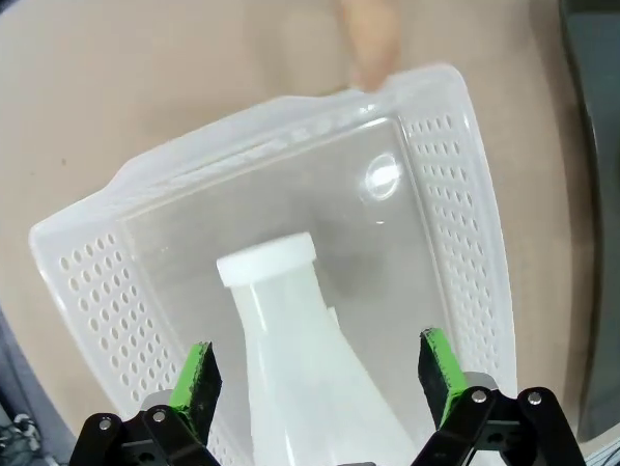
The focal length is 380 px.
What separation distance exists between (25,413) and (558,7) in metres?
2.182

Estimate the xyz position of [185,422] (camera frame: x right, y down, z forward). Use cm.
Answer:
(-3.7, 5.6, 9.7)

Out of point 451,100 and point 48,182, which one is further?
point 48,182

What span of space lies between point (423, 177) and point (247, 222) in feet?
0.352

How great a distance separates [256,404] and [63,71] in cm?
24.5

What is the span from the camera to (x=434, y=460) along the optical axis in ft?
0.241

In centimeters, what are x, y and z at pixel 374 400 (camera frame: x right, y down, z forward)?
(3.6, 9.2, 19.1)

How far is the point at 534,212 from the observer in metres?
0.223

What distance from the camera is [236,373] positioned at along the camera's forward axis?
0.247 metres

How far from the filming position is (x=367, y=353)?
24.4 cm

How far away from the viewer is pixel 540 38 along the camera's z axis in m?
0.196

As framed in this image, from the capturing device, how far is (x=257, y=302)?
178 millimetres

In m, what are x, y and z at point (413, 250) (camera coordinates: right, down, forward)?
(0.064, 0.011, 0.228)

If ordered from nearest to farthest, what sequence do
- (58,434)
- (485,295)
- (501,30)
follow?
(485,295) → (501,30) → (58,434)

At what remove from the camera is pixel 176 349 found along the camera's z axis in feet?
0.782

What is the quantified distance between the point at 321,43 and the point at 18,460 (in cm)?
236.9

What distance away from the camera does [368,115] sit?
0.207 metres

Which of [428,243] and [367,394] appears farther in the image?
[428,243]

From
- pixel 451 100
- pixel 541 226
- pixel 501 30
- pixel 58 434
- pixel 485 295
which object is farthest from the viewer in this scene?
pixel 58 434

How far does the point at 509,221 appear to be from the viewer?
22.4cm

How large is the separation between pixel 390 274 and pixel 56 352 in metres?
0.266

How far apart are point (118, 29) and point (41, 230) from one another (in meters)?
0.138

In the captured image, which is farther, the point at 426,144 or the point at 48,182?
the point at 48,182
